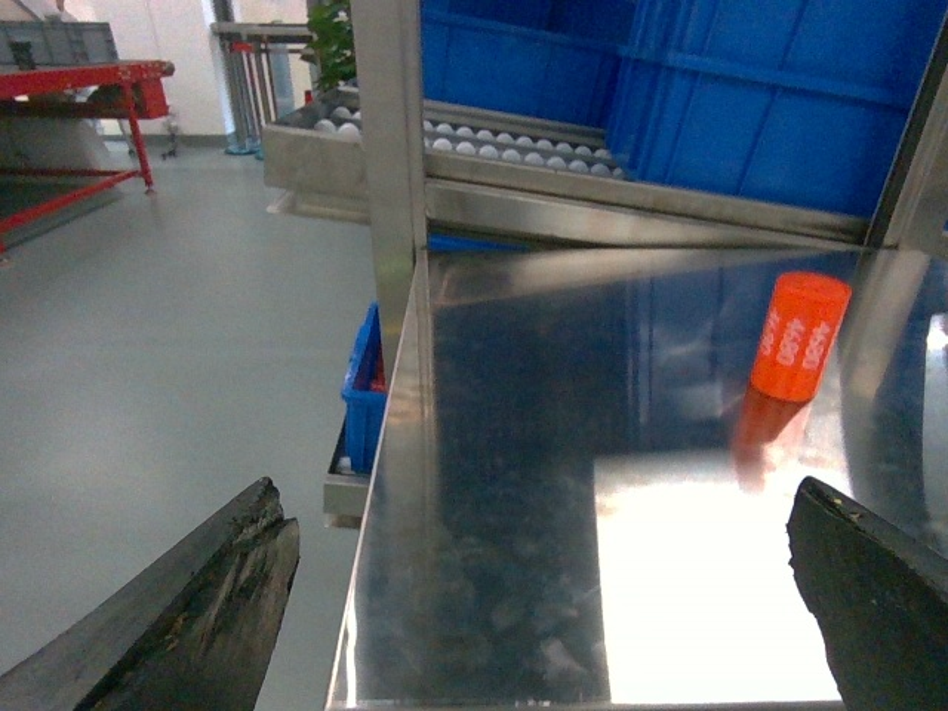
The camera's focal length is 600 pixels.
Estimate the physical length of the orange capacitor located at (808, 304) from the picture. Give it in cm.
9.2
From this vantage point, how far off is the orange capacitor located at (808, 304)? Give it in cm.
39.7
